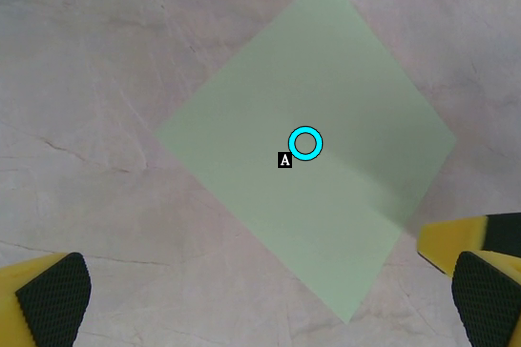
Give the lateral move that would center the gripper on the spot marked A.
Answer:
right 2.8 centimetres
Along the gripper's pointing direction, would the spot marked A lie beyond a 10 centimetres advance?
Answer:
yep
